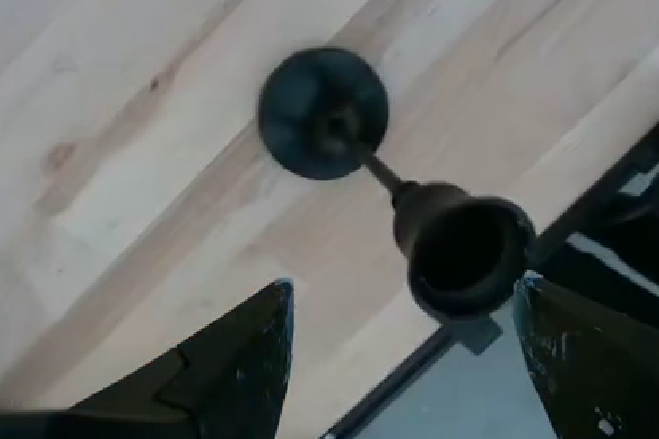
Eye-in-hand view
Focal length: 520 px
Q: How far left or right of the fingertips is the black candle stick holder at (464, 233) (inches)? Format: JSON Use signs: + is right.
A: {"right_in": 0.7}
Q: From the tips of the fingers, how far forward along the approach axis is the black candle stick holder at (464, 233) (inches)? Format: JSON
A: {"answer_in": 0.8}
